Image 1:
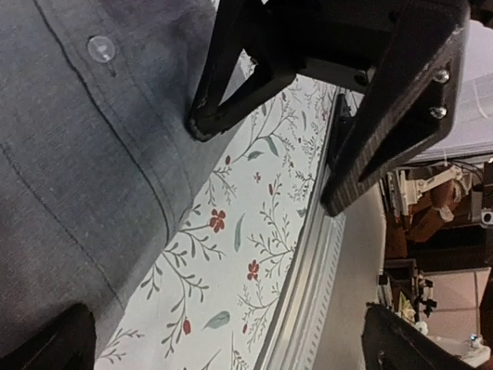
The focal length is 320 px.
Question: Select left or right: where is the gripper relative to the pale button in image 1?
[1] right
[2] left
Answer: 1

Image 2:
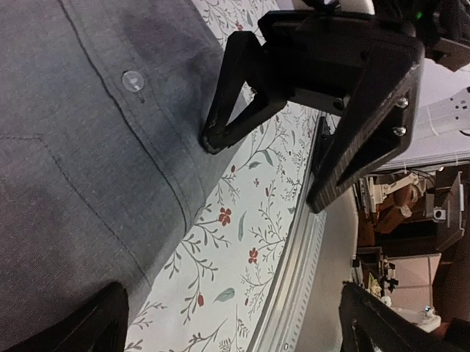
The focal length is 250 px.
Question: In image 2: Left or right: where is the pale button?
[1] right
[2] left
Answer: 2

